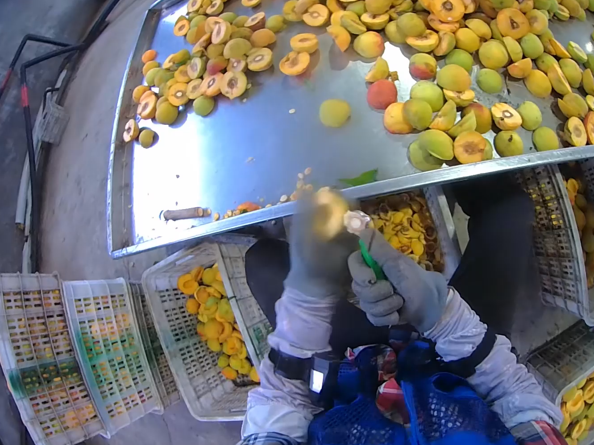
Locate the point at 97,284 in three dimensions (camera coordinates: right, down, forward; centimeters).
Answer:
(-65.4, 18.9, 70.0)

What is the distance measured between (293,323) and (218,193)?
34.3cm

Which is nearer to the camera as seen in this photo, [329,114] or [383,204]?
[329,114]

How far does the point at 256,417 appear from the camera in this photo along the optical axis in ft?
0.889

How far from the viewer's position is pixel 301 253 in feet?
1.126

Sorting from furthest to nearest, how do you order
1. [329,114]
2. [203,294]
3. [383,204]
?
[203,294] > [383,204] > [329,114]

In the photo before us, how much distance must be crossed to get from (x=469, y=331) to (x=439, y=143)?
0.274 meters

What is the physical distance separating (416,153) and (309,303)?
288 mm

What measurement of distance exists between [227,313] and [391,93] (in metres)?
0.799

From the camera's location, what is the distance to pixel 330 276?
339mm

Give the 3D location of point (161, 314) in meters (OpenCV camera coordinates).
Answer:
(-0.449, 0.292, 0.776)

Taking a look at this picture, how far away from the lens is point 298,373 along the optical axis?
0.314 meters

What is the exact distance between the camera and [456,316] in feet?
0.895

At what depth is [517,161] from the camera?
319mm

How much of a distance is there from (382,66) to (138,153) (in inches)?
27.76

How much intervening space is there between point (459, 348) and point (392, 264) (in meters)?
0.139

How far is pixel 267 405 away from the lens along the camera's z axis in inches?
11.40

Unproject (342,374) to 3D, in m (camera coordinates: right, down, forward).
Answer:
(0.074, 0.262, 0.415)

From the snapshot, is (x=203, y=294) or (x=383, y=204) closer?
(x=383, y=204)

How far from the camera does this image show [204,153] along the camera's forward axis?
1.934 feet

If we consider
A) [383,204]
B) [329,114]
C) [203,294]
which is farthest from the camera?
[203,294]

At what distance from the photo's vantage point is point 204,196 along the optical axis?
576 mm
